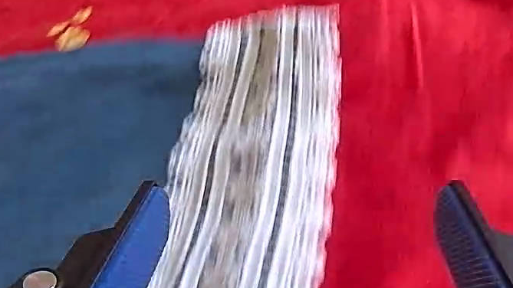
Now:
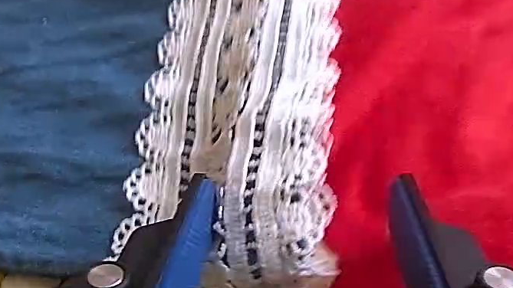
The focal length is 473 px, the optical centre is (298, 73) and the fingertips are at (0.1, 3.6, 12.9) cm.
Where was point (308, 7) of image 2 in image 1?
[298, 225]
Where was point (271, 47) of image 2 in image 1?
[255, 272]
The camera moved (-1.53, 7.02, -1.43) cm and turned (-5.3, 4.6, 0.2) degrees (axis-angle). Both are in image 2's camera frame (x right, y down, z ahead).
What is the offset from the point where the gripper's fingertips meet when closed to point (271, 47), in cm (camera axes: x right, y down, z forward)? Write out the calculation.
Match in image 1: (255, 272)
Lens distortion: too large to triangulate
Depth ≈ 16.4 cm
Right of the camera = (x - centre x) × depth / focal length = (271 - 298) × 16.4 / 473 = -0.9 cm
Down from the camera = (y - centre y) × depth / focal length = (47 - 73) × 16.4 / 473 = -0.9 cm
From the fingertips = (right, down, depth) - fingertips = (-0.9, -0.9, 16.4) - (0.1, 3.6, 12.9) = (-1.0, -4.5, 3.5) cm
Would the fingertips close on that exact spot? no
